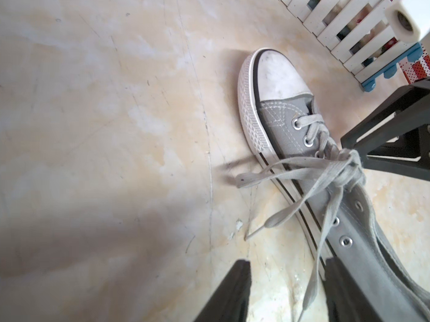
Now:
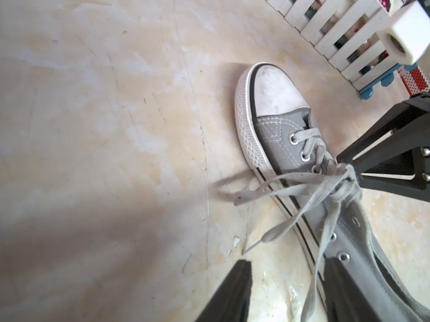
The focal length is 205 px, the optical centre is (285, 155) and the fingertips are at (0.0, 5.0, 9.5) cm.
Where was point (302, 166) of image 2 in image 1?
[305, 151]
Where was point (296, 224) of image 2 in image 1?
[299, 210]
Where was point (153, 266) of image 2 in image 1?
[157, 244]
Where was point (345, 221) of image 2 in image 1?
[348, 206]
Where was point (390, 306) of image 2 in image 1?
[392, 290]
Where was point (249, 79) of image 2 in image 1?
[252, 63]
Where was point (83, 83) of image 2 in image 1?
[86, 63]
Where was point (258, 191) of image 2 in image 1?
[261, 174]
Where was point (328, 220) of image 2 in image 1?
[331, 205]
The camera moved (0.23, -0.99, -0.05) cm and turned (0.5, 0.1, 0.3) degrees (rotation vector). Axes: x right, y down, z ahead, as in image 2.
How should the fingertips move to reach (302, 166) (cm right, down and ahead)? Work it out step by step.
Match in image 1: (305, 151)
Lens distortion: small, but non-square pixels can throw off triangulation
Depth ≈ 17.0 cm
Right of the camera = (x − centre x) × depth / focal length = (302 − 285) × 17.0 / 205 = 1.4 cm
Down from the camera = (y − centre y) × depth / focal length = (166 − 155) × 17.0 / 205 = 0.9 cm
From the fingertips = (right, down, depth) − fingertips = (1.4, 0.9, 17.0) − (0.0, 5.0, 9.5) = (1.4, -4.1, 7.5) cm
Would closing now pinch that exact spot? no
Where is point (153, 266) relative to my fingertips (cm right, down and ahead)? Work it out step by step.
Match in image 1: (157, 244)
Lens distortion: small, but non-square pixels can throw off triangulation
Depth ≈ 12.0 cm
Right of the camera ≈ -7.8 cm
Down from the camera ≈ 6.1 cm
From the fingertips = (right, down, depth) − fingertips = (-7.8, 6.1, 12.0) − (0.0, 5.0, 9.5) = (-7.8, 1.1, 2.5) cm
Would closing now pinch that exact spot? no
